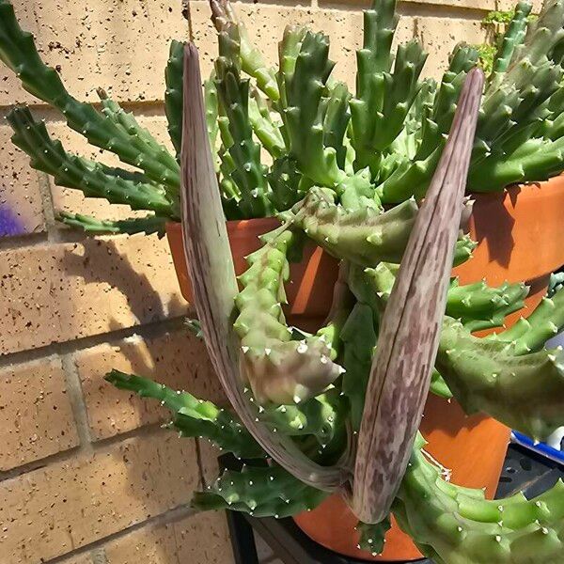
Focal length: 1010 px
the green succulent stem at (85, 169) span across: 1.7 centimeters
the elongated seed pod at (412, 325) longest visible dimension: 19.2 centimeters
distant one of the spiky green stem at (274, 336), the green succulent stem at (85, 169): The green succulent stem
